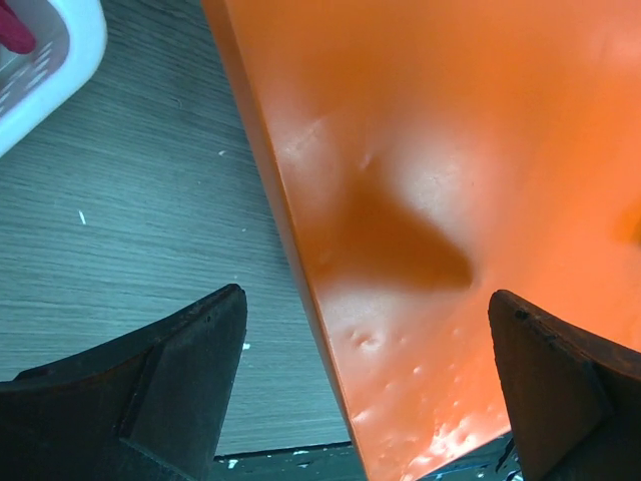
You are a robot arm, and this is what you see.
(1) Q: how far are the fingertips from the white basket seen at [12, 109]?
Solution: 109 mm.
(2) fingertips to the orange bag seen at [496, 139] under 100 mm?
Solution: Yes.
